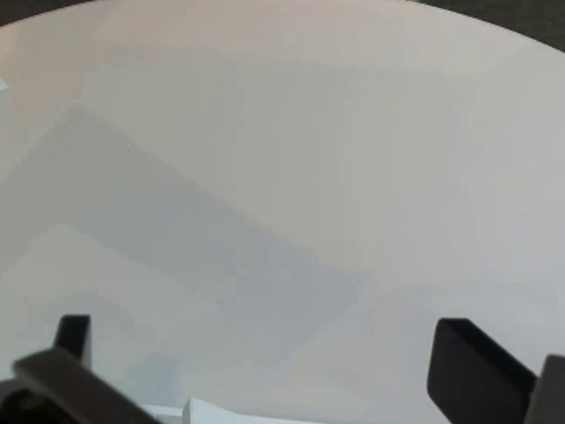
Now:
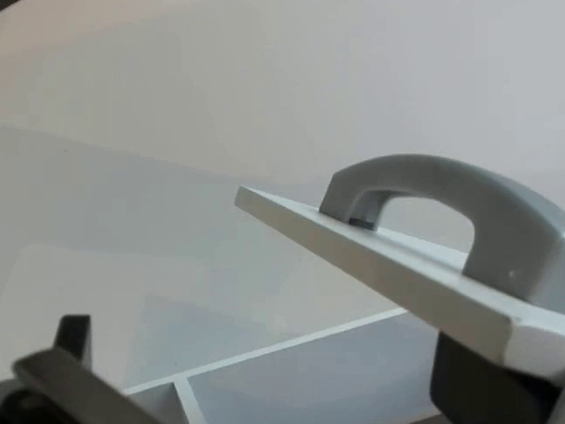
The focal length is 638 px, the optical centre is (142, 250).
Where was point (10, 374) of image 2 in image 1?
[0, 334]
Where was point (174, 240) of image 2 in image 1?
[199, 274]
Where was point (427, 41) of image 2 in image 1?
[532, 178]
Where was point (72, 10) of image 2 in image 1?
[184, 20]
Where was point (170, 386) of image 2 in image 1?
hidden
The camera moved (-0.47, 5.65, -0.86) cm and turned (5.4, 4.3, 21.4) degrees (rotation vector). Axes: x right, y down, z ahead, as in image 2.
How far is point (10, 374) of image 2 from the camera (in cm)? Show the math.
Match in image 1: (0, 334)
Lens distortion: small
Corrected for the turn = (0, 334) rotated by (-5.4, -4.3, -21.4) degrees = (0, 454)
Parallax in y = 454 - 374 = 80 px
Pixels from centre = 454 - 250 = 204 px
Depth = (focal length · move down - pixels from centre · move ahead) / parallax = (638 · 5.65 - 204 · (-0.86)) / 80 = (3604.7 - (-175.44)) / 80 = 3780.14 / 80 = 47.3 cm
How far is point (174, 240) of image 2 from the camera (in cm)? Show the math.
Match in image 1: (199, 274)
Lens distortion: small
Corrected for the turn = (199, 274) rotated by (-5.4, -4.3, -21.4) degrees = (168, 319)
Parallax in y = 319 - 240 = 79 px
Pixels from centre = 319 - 250 = 69 px
Depth = (focal length · move down - pixels from centre · move ahead) / parallax = (638 · 5.65 - 69 · (-0.86)) / 79 = (3604.7 - (-59.34)) / 79 = 3664.04 / 79 = 46.4 cm
